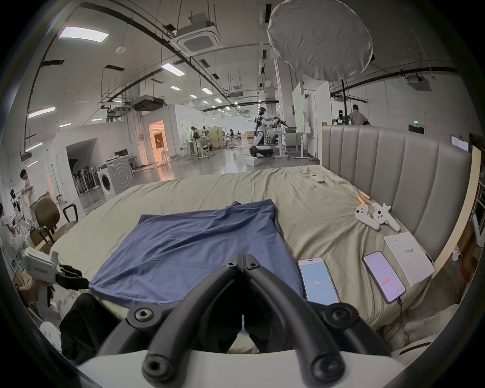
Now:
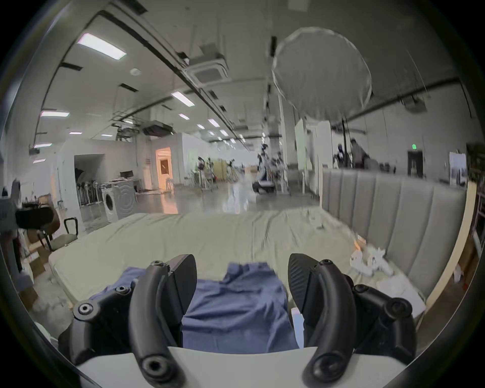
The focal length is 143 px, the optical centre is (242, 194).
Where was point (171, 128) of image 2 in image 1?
[162, 101]
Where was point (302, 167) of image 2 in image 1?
[301, 131]
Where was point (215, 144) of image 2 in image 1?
[209, 112]
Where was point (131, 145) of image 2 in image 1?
[123, 124]
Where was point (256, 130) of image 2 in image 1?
[252, 96]
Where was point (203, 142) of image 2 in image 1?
[196, 112]
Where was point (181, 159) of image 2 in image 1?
[175, 130]
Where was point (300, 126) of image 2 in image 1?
[298, 91]
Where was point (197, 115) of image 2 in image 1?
[189, 85]
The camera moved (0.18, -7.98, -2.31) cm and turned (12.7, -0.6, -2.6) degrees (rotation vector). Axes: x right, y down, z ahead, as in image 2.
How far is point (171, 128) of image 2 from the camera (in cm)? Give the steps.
In image 1: (162, 101)
Lens distortion: too large to triangulate
Estimated depth ≈ 672.9 cm
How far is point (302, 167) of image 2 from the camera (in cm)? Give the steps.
In image 1: (301, 131)
Lens distortion: too large to triangulate
Estimated depth ≈ 371.2 cm
